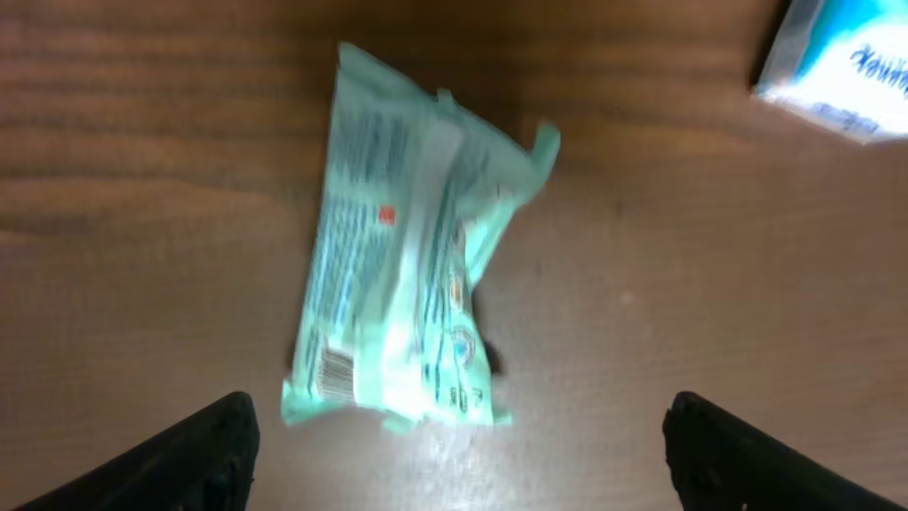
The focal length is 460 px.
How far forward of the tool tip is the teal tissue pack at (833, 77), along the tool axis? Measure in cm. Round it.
Approximately 8 cm.
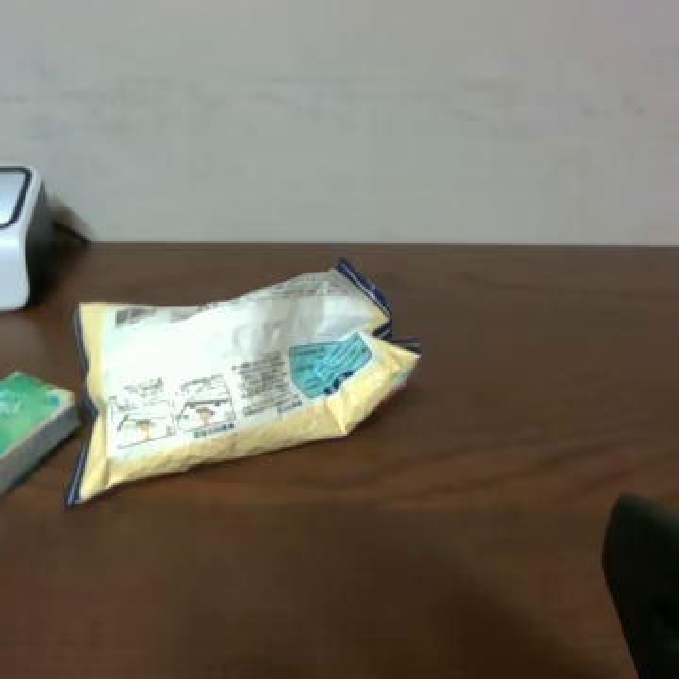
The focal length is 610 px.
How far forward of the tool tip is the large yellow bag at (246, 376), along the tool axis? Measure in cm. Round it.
Approximately 22 cm.
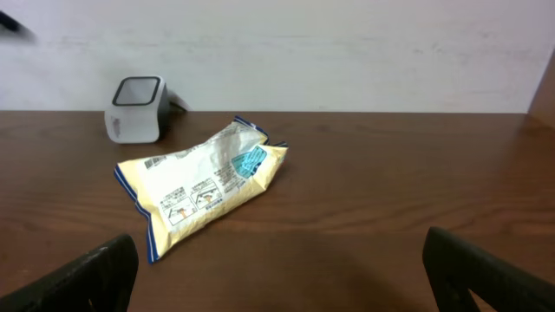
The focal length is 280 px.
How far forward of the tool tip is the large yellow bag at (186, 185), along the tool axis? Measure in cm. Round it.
Approximately 20 cm.
